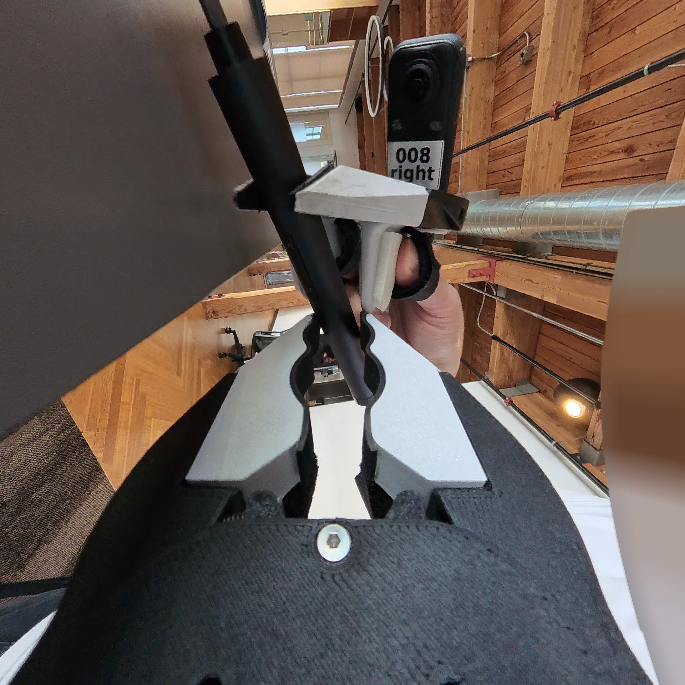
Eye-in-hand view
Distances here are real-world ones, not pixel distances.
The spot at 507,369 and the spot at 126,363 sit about 3.5 meters from each other.
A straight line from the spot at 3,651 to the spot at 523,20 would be 4.6 meters long.
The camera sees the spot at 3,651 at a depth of 0.2 meters.
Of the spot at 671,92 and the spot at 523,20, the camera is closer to the spot at 671,92.
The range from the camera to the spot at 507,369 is 3.3 meters.
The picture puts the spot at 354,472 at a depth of 2.6 meters.
